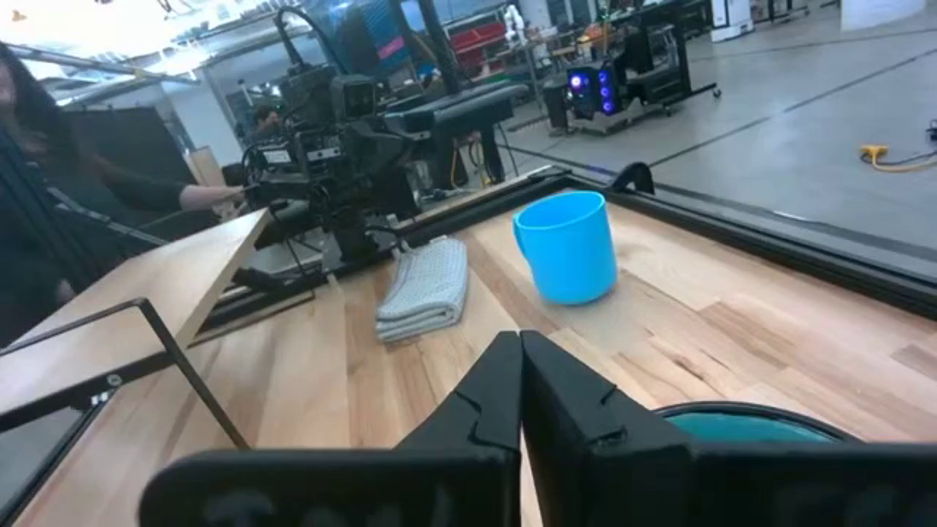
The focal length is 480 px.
Test item: indicate whether the grey cloth at 420,306 is located left or right of the gripper.
Left

What distance along the pointing axis separates the jaws from the blue mug at 561,226?
Roughly 309 mm

Would you say the blue mug at 561,226 is left or right of the gripper?
Right

